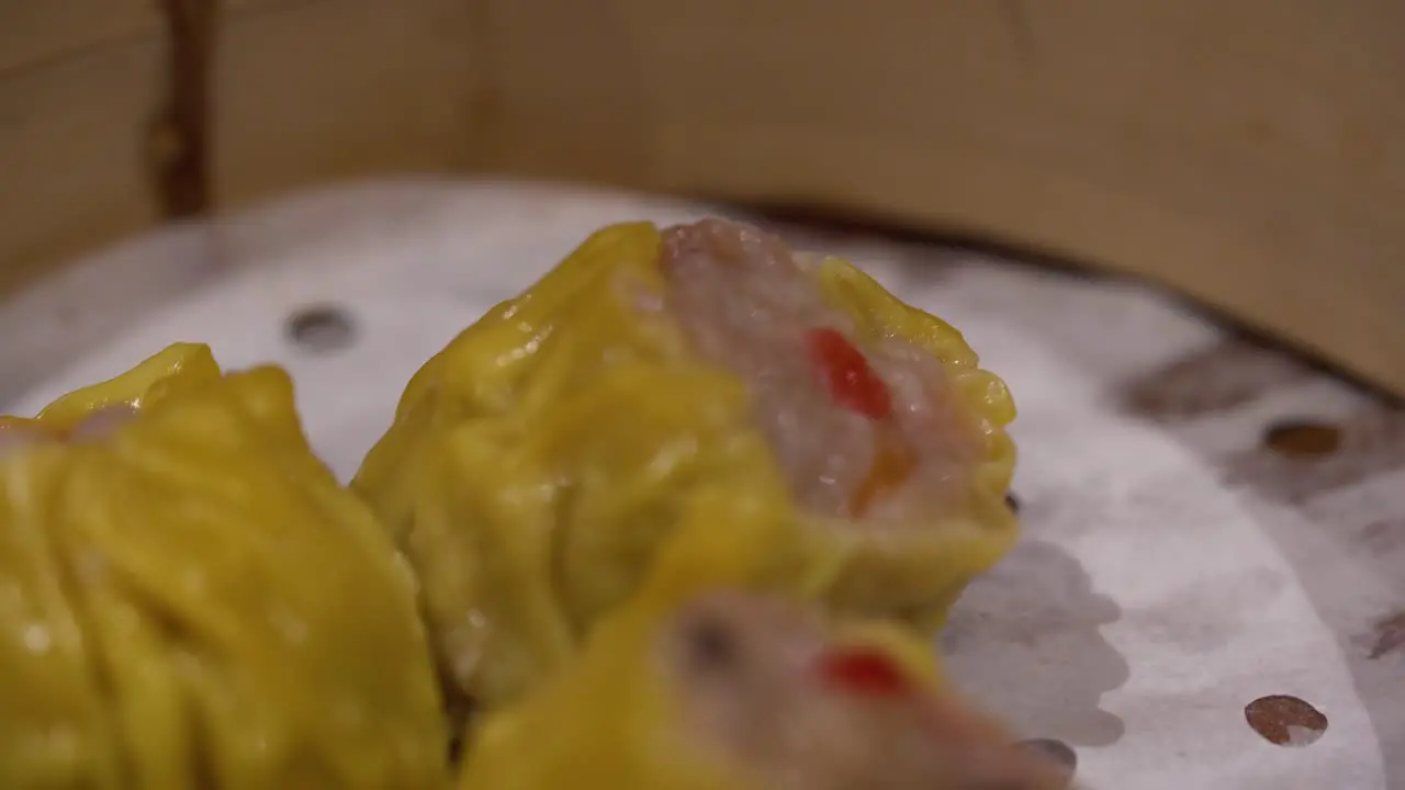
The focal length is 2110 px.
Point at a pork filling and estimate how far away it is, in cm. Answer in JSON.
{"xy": [819, 376], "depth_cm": 13.4}
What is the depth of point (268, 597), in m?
0.12
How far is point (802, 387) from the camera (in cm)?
13.3
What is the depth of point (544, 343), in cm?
13.9
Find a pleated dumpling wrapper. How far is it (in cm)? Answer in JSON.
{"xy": [678, 424], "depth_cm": 12.7}
